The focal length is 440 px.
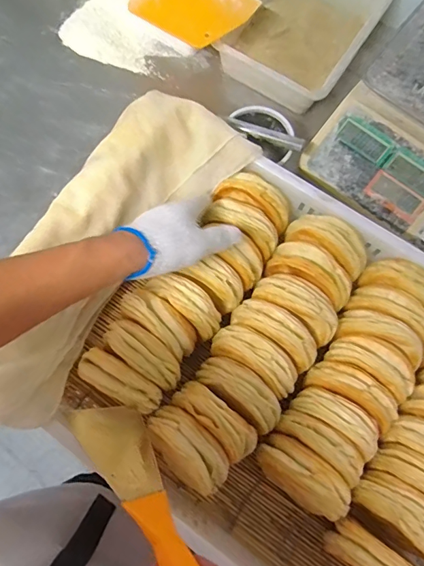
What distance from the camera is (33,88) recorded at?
0.715 m

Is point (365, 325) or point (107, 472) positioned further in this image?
point (107, 472)

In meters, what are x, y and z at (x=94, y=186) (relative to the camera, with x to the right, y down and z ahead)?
(-0.146, -0.119, 0.531)

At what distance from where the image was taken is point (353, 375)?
1.688 ft

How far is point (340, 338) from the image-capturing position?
550 mm

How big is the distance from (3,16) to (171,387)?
0.745 metres

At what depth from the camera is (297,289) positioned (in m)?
0.526

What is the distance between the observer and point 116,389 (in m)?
0.482

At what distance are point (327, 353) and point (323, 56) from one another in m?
0.538

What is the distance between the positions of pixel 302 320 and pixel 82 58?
1.965 feet

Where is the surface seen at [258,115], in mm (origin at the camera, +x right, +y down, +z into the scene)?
(71, -254, 659)

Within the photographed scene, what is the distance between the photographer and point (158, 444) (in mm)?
489

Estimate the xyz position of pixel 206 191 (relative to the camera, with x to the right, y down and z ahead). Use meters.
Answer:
(-0.008, -0.126, 0.596)

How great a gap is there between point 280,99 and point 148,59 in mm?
248

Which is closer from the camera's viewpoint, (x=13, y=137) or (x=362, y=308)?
(x=362, y=308)

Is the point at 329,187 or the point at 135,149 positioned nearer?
the point at 135,149

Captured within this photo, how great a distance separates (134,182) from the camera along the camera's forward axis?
0.564 meters

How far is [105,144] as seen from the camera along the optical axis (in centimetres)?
55.5

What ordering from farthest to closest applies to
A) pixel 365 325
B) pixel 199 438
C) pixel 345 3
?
pixel 345 3
pixel 365 325
pixel 199 438

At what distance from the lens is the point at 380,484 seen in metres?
0.501

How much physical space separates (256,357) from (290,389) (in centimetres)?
6.2

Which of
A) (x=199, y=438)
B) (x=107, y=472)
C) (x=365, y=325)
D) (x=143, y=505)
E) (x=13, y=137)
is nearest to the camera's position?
(x=143, y=505)

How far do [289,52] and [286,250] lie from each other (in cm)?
40.0
